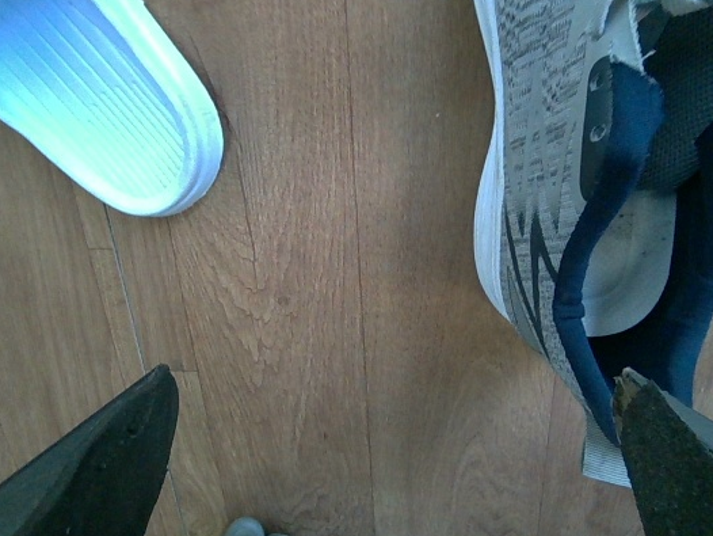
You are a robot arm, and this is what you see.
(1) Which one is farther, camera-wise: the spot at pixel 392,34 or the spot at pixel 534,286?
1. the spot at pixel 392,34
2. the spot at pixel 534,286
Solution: 1
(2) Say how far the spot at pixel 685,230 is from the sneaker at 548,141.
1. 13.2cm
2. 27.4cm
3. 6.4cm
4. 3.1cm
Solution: 3
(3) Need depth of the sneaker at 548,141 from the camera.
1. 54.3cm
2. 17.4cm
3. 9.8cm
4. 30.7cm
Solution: 2
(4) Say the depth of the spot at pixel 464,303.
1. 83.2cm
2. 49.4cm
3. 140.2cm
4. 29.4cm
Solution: 4
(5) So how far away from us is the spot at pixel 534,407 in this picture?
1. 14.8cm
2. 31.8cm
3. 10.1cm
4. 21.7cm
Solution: 2
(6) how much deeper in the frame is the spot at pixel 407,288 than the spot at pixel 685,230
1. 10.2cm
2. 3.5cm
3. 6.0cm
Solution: 1
